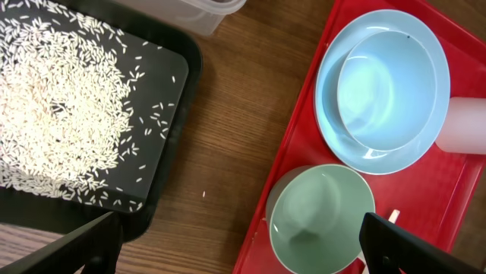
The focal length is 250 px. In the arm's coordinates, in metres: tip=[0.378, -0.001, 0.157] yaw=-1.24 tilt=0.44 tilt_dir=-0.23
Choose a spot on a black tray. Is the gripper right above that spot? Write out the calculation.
Black tray: at (56, 215)
Going straight down, the gripper lands at: (203, 156)
Gap right in the picture: about -0.128 m
Gap up in the picture: about -0.045 m
Picture right, in the arm's axes = (cos(yaw), sin(yaw)) = (cos(-1.24), sin(-1.24)) = (0.325, -0.946)
Picture up, in the arm's axes = (-sin(yaw), cos(yaw)) = (0.946, 0.325)
Move = gap right * picture right + gap up * picture up = -0.128 * (0.325, -0.946) + (-0.045) * (0.946, 0.325) = (-0.084, 0.106) m
New position = tip + move = (0.378, -0.001) + (-0.084, 0.106) = (0.294, 0.105) m
Length of the move = sqrt((-0.084)^2 + 0.106^2) = 0.135 m
Lined up (within 0.02 m)? 0.135 >= 0.02, so no
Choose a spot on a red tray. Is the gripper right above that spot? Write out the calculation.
Red tray: at (427, 190)
Going straight down, the gripper lands at: (203, 156)
Gap right in the picture: about 0.307 m
Gap up in the picture: about -0.058 m
Picture right, in the arm's axes = (cos(yaw), sin(yaw)) = (cos(-1.24), sin(-1.24)) = (0.325, -0.946)
Picture up, in the arm's axes = (-sin(yaw), cos(yaw)) = (0.946, 0.325)
Move = gap right * picture right + gap up * picture up = 0.307 * (0.325, -0.946) + (-0.058) * (0.946, 0.325) = (0.045, -0.309) m
New position = tip + move = (0.378, -0.001) + (0.045, -0.309) = (0.423, -0.310) m
Length of the move = sqrt(0.045^2 + (-0.309)^2) = 0.312 m
Lined up (within 0.02 m)? 0.312 >= 0.02, so no
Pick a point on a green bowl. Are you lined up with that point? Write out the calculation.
Green bowl: at (321, 200)
Going straight down, the gripper lands at: (203, 156)
Gap right in the picture: about 0.139 m
Gap up in the picture: about -0.057 m
Picture right, in the arm's axes = (cos(yaw), sin(yaw)) = (cos(-1.24), sin(-1.24)) = (0.325, -0.946)
Picture up, in the arm's axes = (-sin(yaw), cos(yaw)) = (0.946, 0.325)
Move = gap right * picture right + gap up * picture up = 0.139 * (0.325, -0.946) + (-0.057) * (0.946, 0.325) = (-0.009, -0.150) m
New position = tip + move = (0.378, -0.001) + (-0.009, -0.150) = (0.369, -0.151) m
Length of the move = sqrt((-0.009)^2 + (-0.150)^2) = 0.150 m
Lined up (within 0.02 m)? 0.150 >= 0.02, so no
